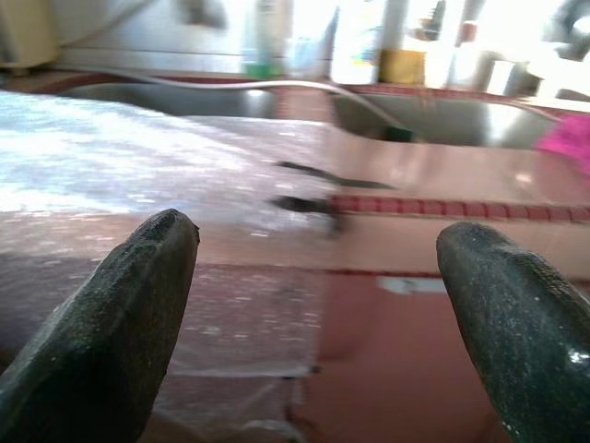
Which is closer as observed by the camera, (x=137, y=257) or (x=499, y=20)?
(x=137, y=257)

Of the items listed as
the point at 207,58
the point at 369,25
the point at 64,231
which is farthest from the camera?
the point at 207,58

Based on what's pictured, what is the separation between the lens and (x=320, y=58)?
2.419ft

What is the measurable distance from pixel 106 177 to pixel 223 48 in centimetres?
57.0

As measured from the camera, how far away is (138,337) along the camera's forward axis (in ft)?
0.214

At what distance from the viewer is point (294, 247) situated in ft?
1.016

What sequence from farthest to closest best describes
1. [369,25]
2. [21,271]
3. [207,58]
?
[207,58]
[369,25]
[21,271]

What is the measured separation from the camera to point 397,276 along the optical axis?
35.7cm

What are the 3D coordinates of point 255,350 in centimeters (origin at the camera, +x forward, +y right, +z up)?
(39.8, -4.0, -14.4)

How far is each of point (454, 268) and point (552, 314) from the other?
0.100 ft

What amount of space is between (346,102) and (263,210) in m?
0.494

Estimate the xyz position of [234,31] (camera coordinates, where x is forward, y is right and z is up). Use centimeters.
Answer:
(76.8, -12.1, 38.4)

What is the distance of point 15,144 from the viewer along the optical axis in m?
0.343

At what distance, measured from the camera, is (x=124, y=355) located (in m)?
0.061

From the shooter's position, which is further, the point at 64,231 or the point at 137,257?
the point at 64,231

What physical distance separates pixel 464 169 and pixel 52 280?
1.414ft

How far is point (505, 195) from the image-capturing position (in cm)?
34.2

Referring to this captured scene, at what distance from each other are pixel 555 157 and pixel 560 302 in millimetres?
464

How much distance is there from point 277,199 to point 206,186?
0.198 ft

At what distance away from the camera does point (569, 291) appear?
0.063 m

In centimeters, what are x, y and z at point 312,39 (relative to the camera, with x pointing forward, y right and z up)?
(70.5, 3.8, 33.9)

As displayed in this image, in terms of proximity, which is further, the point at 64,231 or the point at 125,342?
the point at 64,231

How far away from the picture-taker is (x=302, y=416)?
59.0 cm
